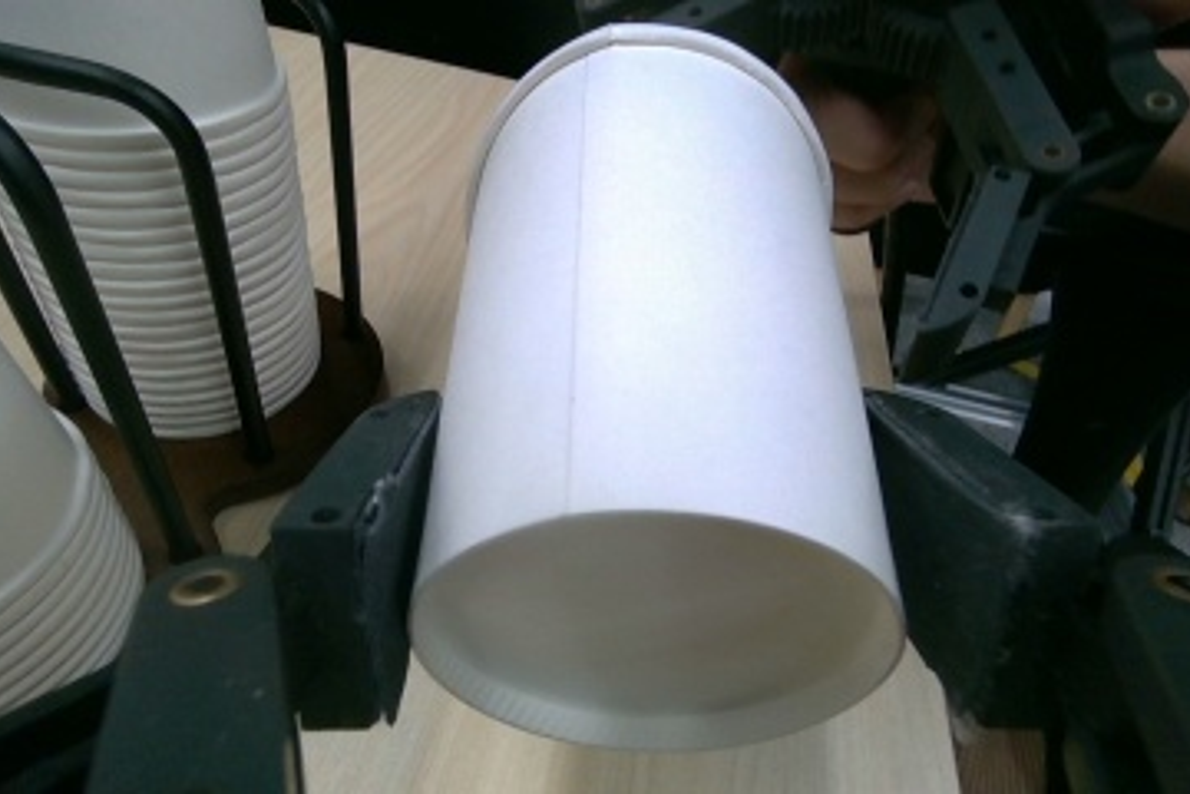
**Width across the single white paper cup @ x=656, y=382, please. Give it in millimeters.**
46 mm

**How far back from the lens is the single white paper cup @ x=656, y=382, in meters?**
Approximately 0.067 m.

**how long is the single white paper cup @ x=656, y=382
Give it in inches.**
I'd put the single white paper cup @ x=656, y=382 at 3.8 in.

